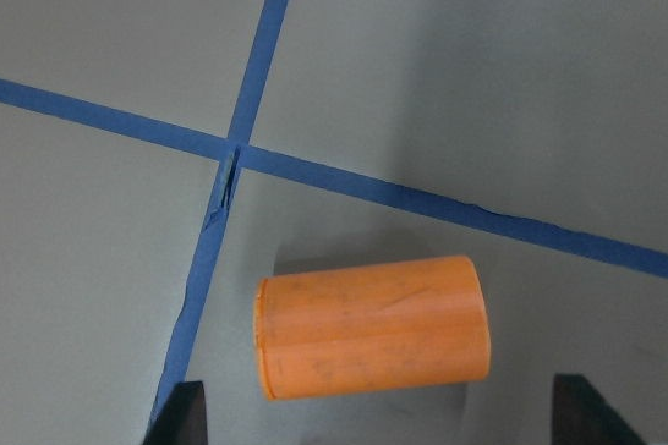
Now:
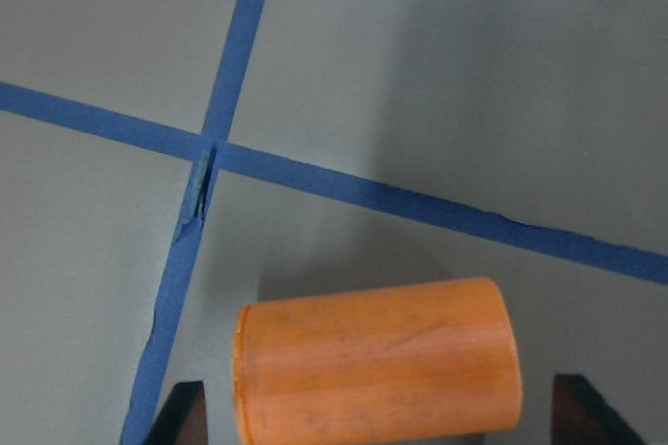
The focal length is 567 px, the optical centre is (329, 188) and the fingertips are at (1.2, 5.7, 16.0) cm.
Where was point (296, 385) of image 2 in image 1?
[306, 337]
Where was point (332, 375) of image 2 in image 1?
[335, 330]
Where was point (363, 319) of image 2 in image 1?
[361, 286]
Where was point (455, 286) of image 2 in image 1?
[437, 261]
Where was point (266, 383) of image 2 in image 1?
[282, 335]
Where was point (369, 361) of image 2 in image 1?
[365, 318]
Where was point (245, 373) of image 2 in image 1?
[265, 328]
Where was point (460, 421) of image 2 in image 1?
[441, 369]
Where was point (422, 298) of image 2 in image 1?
[409, 270]
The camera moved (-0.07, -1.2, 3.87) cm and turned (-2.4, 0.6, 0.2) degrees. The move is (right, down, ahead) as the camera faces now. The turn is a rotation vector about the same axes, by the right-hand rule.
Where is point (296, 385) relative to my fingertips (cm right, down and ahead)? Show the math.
In image 1: (306, 337)
Lens distortion: small
Without the rotation = (306, 337) rotated by (2.4, -0.6, -0.2) degrees = (301, 312)
Parallax in y = 312 - 385 = -73 px
Pixels from centre = 312 - 188 = 124 px
Depth = (focal length · move down - pixels from centre · move ahead) / parallax = (567 · (-1.2) - 124 · 3.87) / (-73) = (-680.4 - 479.88) / (-73) = -1160.28 / (-73) = 15.9 cm
Right of the camera = (x - centre x) · depth / focal length = (296 - 329) · 15.9 / 567 = -0.9 cm
Down from the camera = (y - centre y) · depth / focal length = (385 - 188) · 15.9 / 567 = 5.5 cm
Offset = (right, down, depth) - fingertips = (-0.9, 5.5, 15.9) - (1.2, 5.7, 16.0) = (-2.1, -0.2, -0.1) cm
Between the fingers? maybe
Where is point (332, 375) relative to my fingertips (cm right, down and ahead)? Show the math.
In image 1: (335, 330)
Lens distortion: small
Without the rotation = (335, 330) rotated by (2.4, -0.6, -0.2) degrees = (329, 305)
Parallax in y = 305 - 375 = -70 px
Pixels from centre = 305 - 188 = 117 px
Depth = (focal length · move down - pixels from centre · move ahead) / parallax = (567 · (-1.2) - 117 · 3.87) / (-70) = (-680.4 - 452.79) / (-70) = -1133.19 / (-70) = 16.2 cm
Right of the camera = (x - centre x) · depth / focal length = (332 - 329) · 16.2 / 567 = 0.1 cm
Down from the camera = (y - centre y) · depth / focal length = (375 - 188) · 16.2 / 567 = 5.3 cm
Offset = (right, down, depth) - fingertips = (0.1, 5.3, 16.2) - (1.2, 5.7, 16.0) = (-1.1, -0.4, 0.2) cm
Between the fingers? yes
